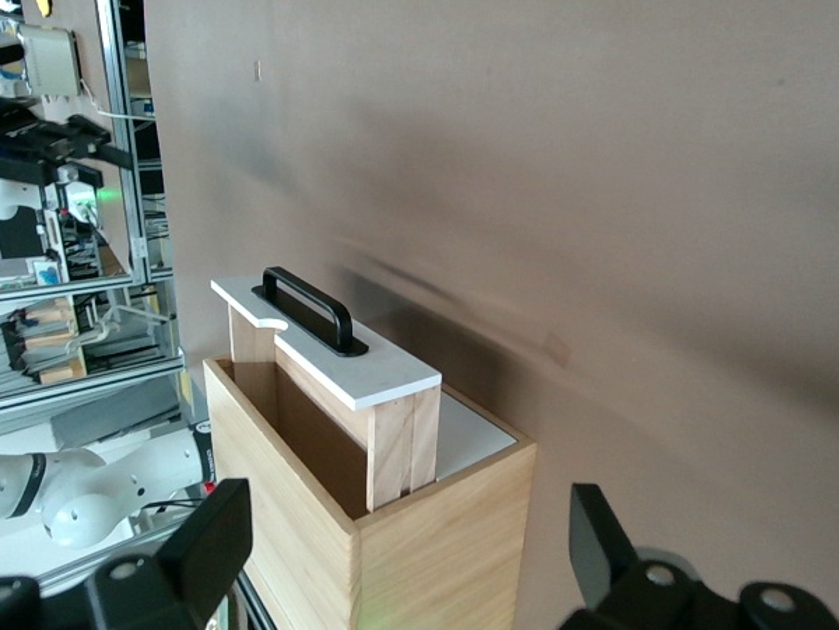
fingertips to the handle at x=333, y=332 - 32.0 centimetres
